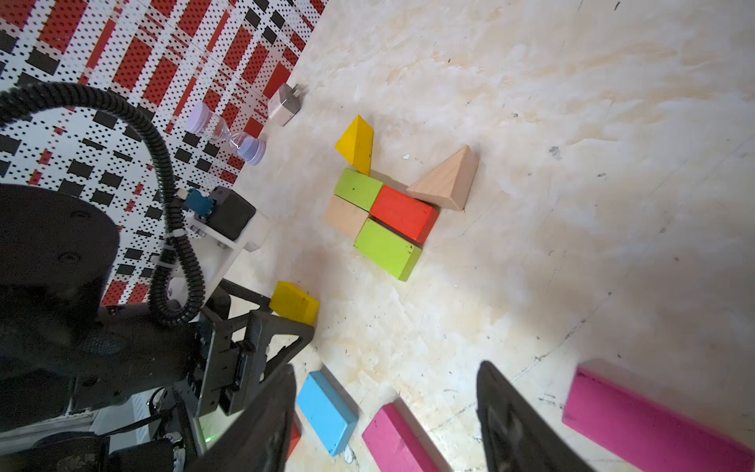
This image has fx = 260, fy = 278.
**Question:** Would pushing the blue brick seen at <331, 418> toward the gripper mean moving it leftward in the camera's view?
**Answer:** no

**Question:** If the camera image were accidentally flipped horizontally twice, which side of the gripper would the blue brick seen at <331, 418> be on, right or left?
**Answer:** left

